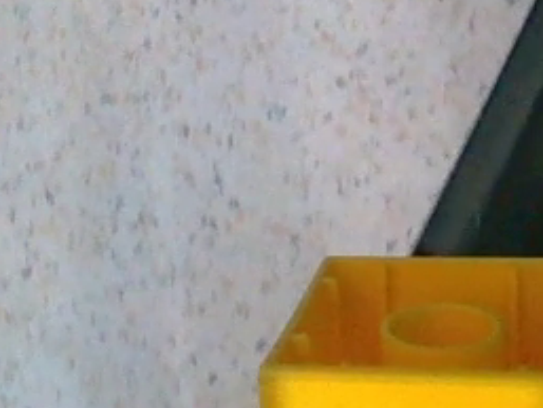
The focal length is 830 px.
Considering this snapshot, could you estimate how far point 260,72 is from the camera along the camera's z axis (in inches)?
10.38

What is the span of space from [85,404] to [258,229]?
8.0 cm

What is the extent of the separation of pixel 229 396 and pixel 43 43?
0.465ft

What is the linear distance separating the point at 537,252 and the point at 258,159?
9.8 centimetres

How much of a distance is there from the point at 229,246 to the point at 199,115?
44 millimetres

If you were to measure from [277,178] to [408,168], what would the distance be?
1.66 inches

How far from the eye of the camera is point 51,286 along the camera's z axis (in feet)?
0.957

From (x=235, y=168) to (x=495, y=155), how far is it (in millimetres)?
129

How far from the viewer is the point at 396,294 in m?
0.098

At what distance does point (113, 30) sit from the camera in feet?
0.963

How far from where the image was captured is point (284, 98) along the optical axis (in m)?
0.259

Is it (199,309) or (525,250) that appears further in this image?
(199,309)

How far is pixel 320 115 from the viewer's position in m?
0.252

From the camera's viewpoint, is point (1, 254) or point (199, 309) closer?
point (199, 309)

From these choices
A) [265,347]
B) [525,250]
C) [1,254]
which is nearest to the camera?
[525,250]

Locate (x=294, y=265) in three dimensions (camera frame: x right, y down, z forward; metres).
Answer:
(0.008, 0.018, 0.250)

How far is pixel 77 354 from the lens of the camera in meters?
0.283

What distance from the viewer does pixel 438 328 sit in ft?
0.301

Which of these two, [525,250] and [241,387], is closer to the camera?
[525,250]

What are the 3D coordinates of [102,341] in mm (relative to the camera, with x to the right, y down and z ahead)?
(-52, 43, 279)

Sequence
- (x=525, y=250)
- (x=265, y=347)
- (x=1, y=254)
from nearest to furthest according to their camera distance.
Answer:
(x=525, y=250)
(x=265, y=347)
(x=1, y=254)

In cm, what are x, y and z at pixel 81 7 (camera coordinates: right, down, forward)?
(-6.5, -6.9, 30.1)

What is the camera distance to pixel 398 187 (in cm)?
23.7
